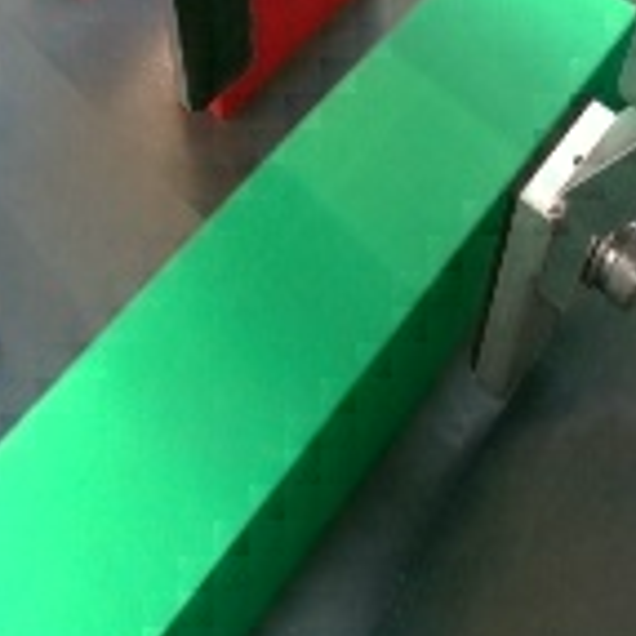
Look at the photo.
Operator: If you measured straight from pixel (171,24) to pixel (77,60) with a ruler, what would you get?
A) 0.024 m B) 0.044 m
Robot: B)
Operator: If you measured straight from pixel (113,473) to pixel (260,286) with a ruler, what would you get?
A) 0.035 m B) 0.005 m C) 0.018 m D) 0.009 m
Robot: A)
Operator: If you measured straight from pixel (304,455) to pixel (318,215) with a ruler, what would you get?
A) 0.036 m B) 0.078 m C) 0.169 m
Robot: A)
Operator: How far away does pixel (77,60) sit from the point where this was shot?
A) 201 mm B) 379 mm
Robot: A)
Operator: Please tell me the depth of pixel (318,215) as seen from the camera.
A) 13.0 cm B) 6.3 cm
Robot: A)
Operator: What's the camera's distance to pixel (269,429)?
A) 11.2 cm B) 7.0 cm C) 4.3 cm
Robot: A)
